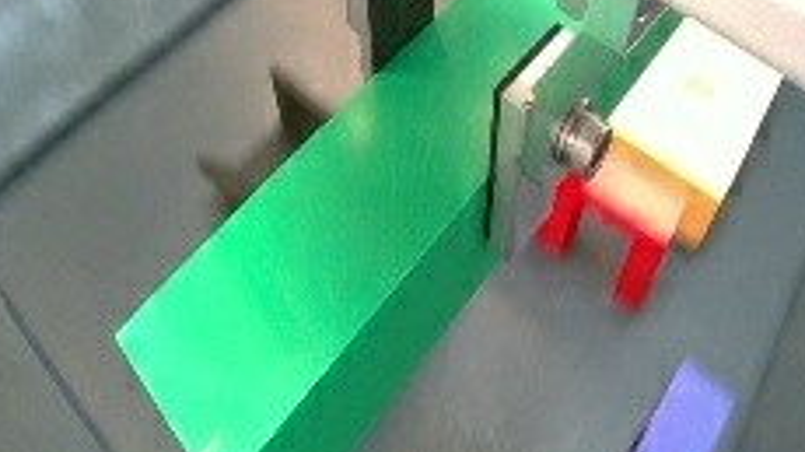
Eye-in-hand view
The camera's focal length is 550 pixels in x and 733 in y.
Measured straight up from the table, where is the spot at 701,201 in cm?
4.0 cm

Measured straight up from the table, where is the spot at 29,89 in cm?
2.7 cm

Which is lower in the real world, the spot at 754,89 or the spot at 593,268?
the spot at 593,268

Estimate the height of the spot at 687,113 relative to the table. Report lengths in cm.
5.3 cm

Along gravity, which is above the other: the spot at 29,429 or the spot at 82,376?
the spot at 29,429

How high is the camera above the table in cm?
34.3 cm

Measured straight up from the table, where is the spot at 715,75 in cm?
5.4 cm

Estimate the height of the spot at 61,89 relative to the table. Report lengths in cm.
1.7 cm

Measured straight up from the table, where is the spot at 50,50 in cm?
3.6 cm

